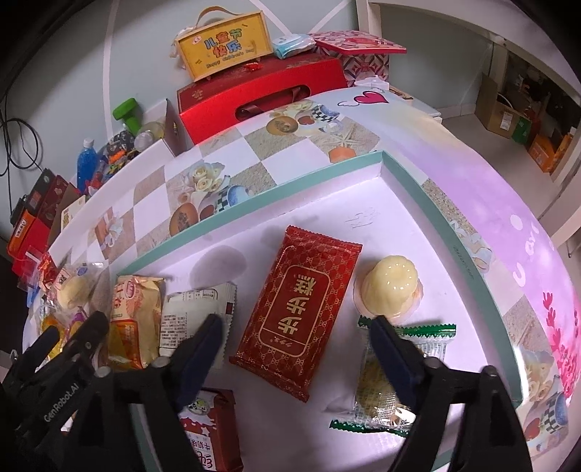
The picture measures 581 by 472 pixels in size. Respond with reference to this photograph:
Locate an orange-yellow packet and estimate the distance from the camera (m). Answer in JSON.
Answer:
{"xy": [134, 320], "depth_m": 0.140}

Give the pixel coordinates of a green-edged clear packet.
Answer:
(381,379)

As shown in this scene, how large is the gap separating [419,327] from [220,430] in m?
0.147

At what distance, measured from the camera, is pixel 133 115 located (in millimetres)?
374

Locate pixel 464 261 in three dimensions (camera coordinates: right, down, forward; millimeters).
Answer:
(117, 4, 122)

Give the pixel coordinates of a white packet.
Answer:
(196, 320)

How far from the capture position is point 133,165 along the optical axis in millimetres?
273

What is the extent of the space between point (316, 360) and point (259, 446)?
83 mm

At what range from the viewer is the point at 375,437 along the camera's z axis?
4.13 inches

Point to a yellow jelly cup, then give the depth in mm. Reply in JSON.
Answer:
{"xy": [389, 287], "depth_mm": 116}

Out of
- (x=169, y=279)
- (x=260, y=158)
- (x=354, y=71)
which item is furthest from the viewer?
(x=354, y=71)

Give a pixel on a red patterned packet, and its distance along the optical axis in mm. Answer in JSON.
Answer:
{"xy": [301, 308], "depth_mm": 145}

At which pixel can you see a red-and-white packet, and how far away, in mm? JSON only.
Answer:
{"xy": [211, 428], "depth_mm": 105}

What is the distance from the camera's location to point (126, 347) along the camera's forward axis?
4.96 inches

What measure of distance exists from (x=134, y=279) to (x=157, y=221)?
0.103m

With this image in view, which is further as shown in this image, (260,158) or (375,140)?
(260,158)

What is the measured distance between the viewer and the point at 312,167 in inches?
8.57

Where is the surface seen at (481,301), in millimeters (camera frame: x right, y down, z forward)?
(127, 31, 110)

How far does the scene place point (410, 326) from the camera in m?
0.133

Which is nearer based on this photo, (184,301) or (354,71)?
(184,301)

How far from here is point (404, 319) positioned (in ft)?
0.445

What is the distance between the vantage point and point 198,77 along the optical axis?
35.1cm

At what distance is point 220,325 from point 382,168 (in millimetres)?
182
